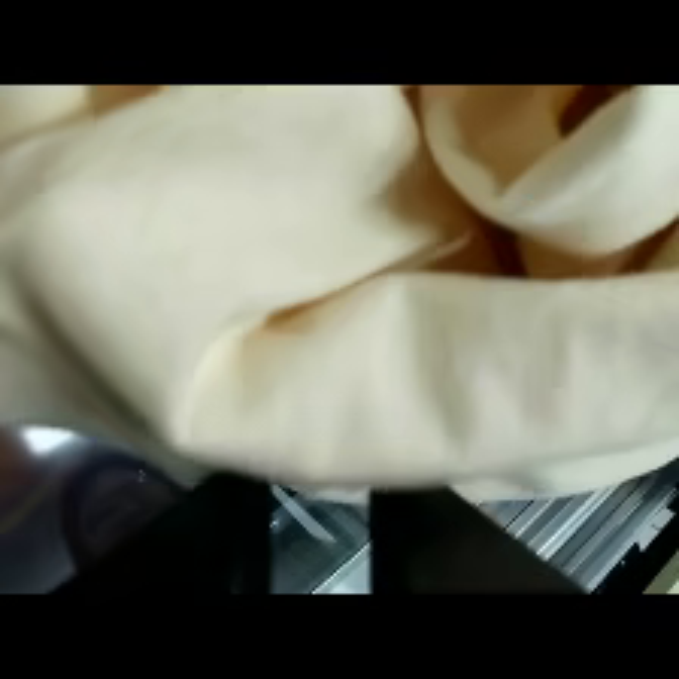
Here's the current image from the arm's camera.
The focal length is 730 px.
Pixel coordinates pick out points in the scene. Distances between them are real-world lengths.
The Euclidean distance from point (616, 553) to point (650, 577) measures 15.6 centimetres.
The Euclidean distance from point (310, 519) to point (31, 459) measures 10.5 centimetres.
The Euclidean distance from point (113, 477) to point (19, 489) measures 2.5 centimetres.
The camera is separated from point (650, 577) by 62.5 centimetres.
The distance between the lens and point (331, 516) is 25.8 centimetres.
